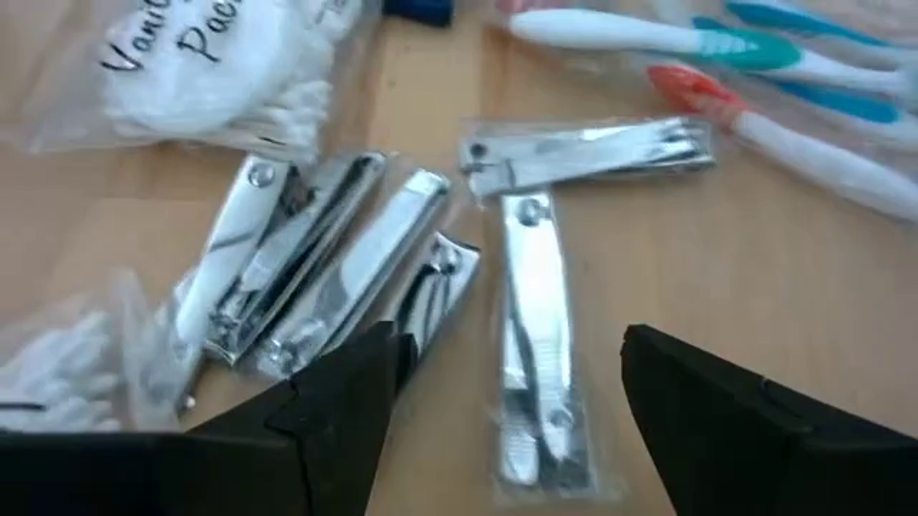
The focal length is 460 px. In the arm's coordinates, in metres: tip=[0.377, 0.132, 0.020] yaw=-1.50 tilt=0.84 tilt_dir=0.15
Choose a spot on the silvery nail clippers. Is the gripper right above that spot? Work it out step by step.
Silvery nail clippers: at (534, 328)
Spot straight below the gripper: (505, 358)
Error right in the image ≈ 0.007 m
Error up in the image ≈ 0.006 m
Image right, in the arm's axes = (cos(yaw), sin(yaw)) = (cos(-1.50), sin(-1.50)) = (0.071, -0.997)
Image up, in the arm's axes = (-sin(yaw), cos(yaw)) = (0.997, 0.071)
Move = error right * image right + error up * image up = 0.007 * (0.071, -0.997) + 0.006 * (0.997, 0.071) = (0.006, -0.007) m
New position = tip + move = (0.377, 0.132) + (0.006, -0.007) = (0.383, 0.125) m
Length of the move = sqrt(0.006^2 + (-0.007)^2) = 0.009 m
Lined up (within 0.02 m)? 0.009 < 0.02, so yes
